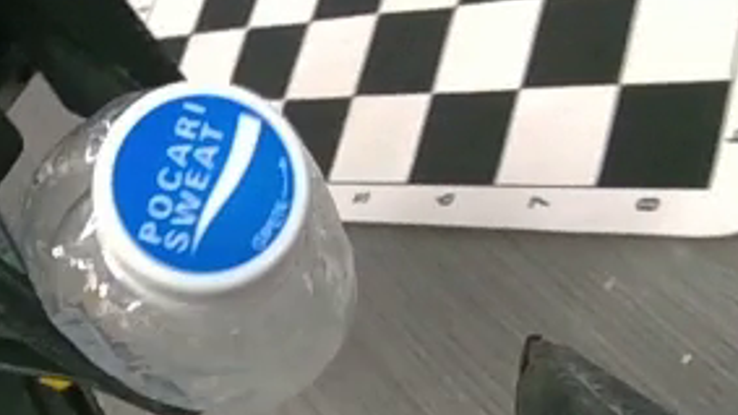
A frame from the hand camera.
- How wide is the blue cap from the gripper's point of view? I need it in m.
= 0.029
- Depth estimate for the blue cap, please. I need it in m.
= 0.154
